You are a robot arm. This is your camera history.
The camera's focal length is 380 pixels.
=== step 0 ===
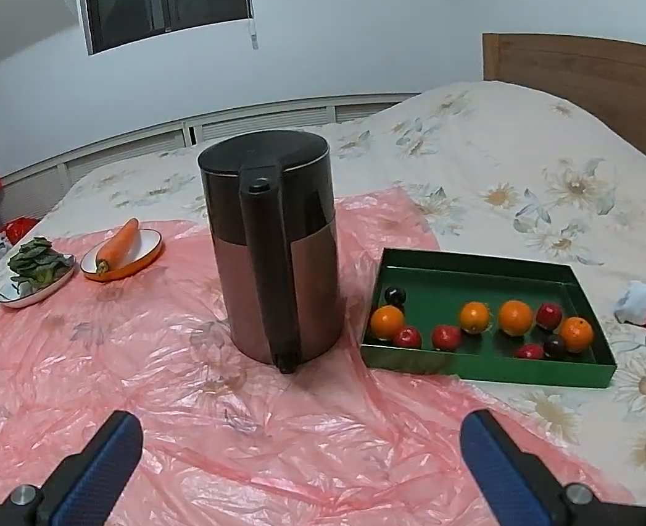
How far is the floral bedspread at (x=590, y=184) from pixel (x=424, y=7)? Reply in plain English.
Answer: In the real scene, the floral bedspread at (x=590, y=184) and pixel (x=424, y=7) are separated by 1.77 meters, point to point.
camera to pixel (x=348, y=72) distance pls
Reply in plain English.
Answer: As far as I can tell, pixel (x=348, y=72) is 1.97 meters from the camera.
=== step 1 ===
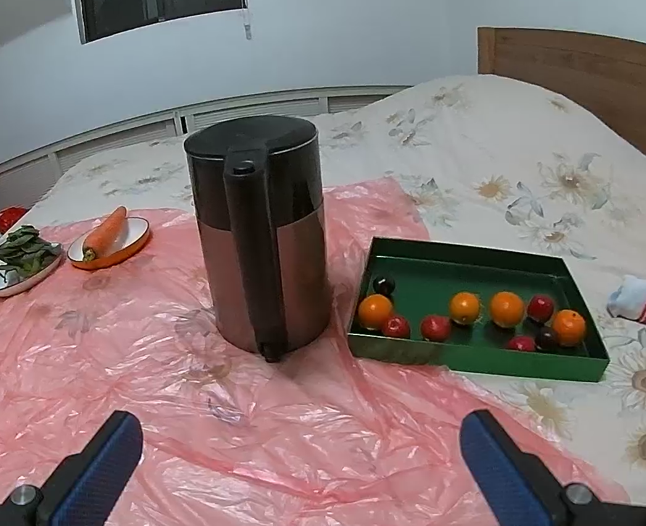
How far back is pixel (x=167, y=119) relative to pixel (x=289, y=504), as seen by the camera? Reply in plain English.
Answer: Taking pixel (x=289, y=504) as the reference, pixel (x=167, y=119) is farther away by 1.65 meters.
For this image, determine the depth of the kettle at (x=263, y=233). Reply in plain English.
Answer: The distance between the camera and the kettle at (x=263, y=233) comes out to 0.28 meters.
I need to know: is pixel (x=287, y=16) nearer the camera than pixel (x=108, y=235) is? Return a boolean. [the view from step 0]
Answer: false
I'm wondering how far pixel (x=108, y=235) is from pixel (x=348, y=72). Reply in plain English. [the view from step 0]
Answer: From pixel (x=348, y=72) to pixel (x=108, y=235) it is 1.71 meters.
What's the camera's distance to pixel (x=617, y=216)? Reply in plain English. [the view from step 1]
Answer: The camera sees pixel (x=617, y=216) at a depth of 0.58 meters.
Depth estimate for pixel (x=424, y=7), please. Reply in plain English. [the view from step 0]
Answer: Relative to the camera, pixel (x=424, y=7) sits at a depth of 1.82 meters.
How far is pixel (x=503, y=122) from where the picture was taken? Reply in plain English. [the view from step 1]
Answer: In camera coordinates, pixel (x=503, y=122) has a depth of 0.86 meters.
